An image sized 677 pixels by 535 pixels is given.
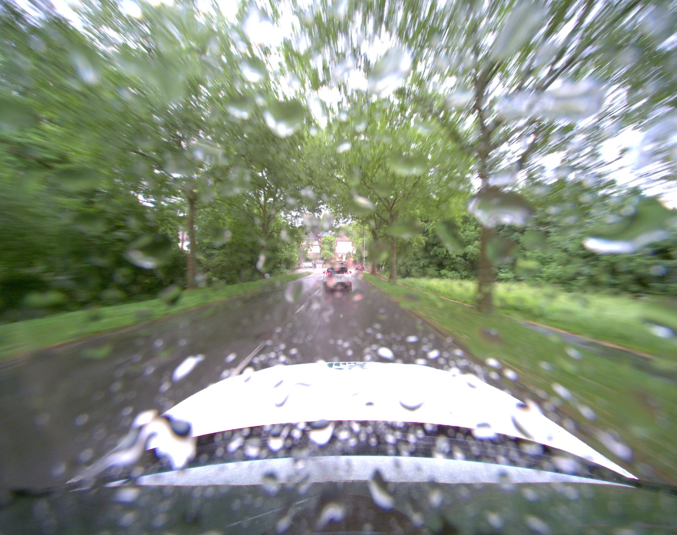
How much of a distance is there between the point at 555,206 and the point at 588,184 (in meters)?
2.76

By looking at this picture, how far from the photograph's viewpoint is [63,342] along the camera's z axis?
4.97m

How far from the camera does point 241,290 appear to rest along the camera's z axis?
46.2 feet

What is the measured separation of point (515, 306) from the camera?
1518cm

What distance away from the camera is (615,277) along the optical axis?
63.9 ft

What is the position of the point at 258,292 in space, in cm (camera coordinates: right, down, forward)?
(-509, 158, 1517)

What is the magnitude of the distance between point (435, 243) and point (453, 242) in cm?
378

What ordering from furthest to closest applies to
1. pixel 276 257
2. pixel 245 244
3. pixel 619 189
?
pixel 276 257 > pixel 245 244 > pixel 619 189

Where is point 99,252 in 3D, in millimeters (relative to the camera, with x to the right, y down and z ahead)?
(-16295, -904, 16908)

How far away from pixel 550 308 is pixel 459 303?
284 inches

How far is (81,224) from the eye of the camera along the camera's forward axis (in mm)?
15063

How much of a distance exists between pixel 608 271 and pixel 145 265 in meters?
38.2

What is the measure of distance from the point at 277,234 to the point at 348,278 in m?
29.0

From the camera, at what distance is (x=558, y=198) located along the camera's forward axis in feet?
36.1

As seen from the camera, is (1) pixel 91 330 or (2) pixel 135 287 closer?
(1) pixel 91 330

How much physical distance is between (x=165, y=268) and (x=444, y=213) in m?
22.0

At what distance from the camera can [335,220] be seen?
39.1 meters

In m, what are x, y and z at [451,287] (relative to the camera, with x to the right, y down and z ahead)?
(12.09, 2.34, 28.26)

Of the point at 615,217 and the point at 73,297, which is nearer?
the point at 73,297

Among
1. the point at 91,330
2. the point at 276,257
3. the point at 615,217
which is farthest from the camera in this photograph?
the point at 276,257

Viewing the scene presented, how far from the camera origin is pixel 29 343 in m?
4.64

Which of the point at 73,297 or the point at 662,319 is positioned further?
the point at 73,297

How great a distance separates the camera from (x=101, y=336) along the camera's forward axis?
563cm
